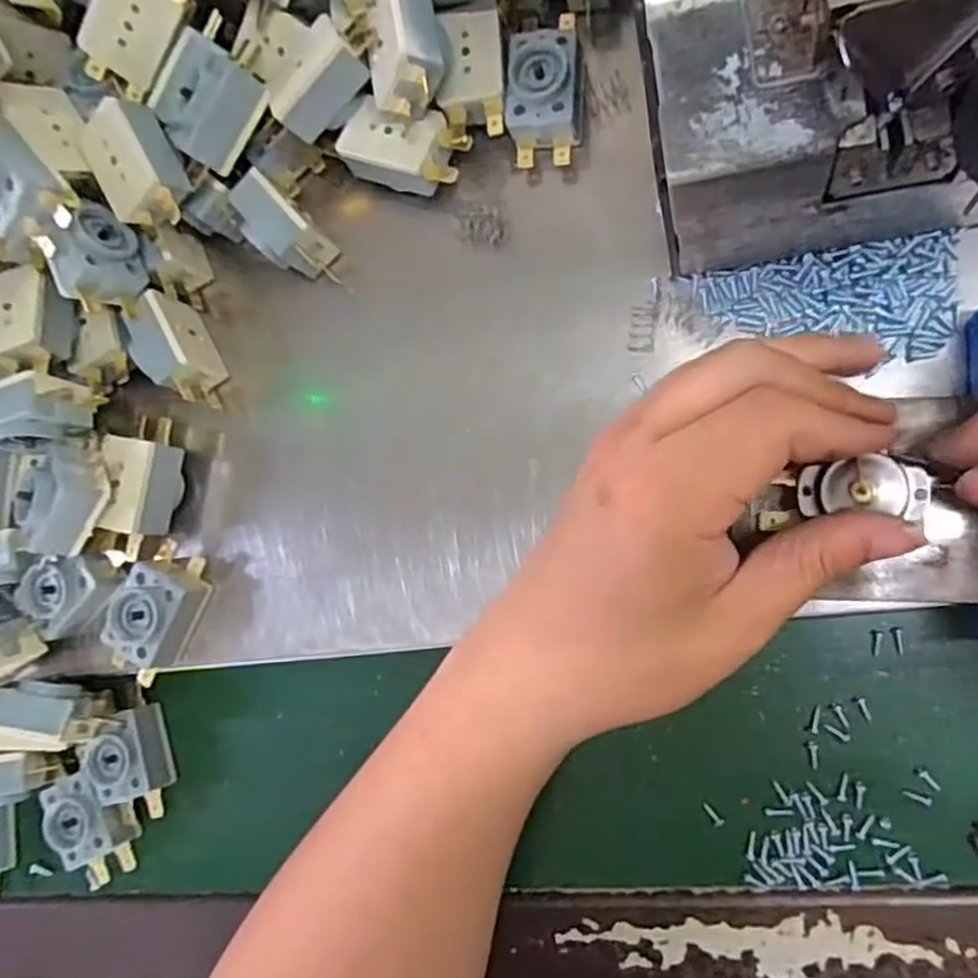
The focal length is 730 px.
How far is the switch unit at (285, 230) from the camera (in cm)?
29.5
